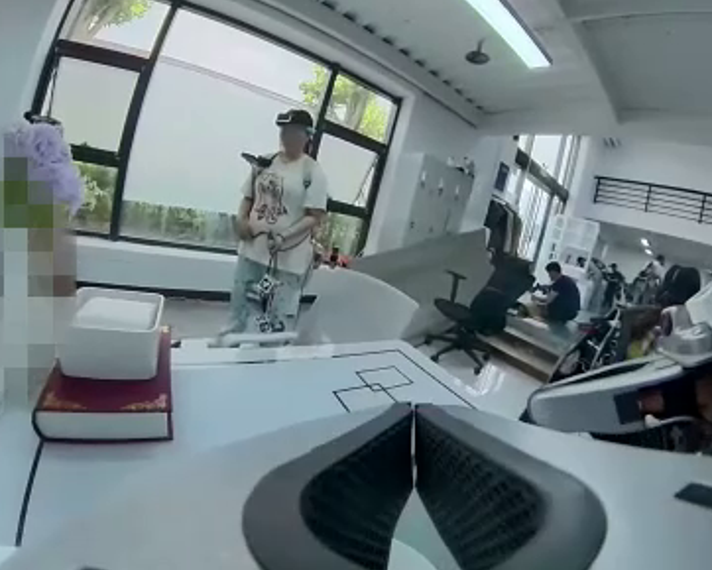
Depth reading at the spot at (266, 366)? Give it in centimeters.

It's about 54cm away.

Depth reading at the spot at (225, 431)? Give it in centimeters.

It's about 37cm away.

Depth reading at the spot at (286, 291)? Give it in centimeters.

It's about 172cm away.

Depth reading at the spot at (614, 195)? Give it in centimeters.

It's about 427cm away.

